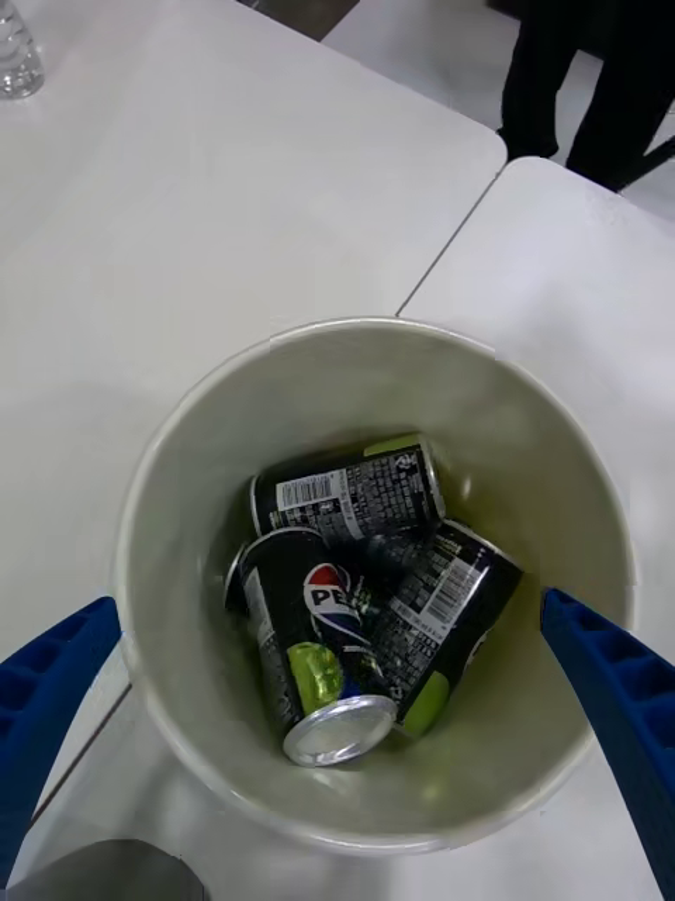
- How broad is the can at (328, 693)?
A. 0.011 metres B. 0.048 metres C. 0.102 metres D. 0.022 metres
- B
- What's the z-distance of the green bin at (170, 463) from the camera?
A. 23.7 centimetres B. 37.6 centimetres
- A
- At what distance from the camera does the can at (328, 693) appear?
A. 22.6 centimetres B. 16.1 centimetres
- A
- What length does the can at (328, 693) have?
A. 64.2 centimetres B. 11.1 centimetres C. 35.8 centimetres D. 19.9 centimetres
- B
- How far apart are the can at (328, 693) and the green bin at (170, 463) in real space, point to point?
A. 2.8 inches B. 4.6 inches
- B
